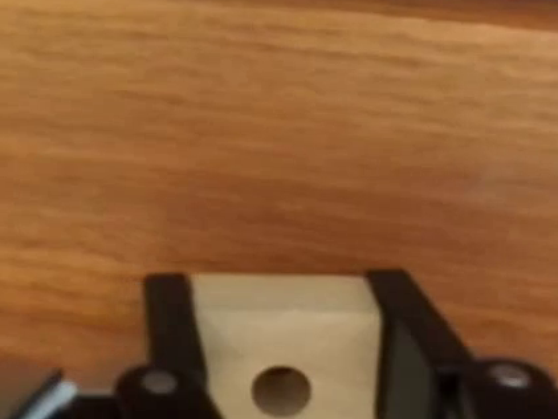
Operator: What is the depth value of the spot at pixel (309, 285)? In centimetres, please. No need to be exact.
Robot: 17
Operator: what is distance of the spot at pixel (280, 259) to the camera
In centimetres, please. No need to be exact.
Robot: 17
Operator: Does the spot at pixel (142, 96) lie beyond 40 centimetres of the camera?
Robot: No
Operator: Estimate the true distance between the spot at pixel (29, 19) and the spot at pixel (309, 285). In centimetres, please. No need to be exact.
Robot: 7
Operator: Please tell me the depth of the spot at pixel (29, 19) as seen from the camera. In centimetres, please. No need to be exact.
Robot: 17
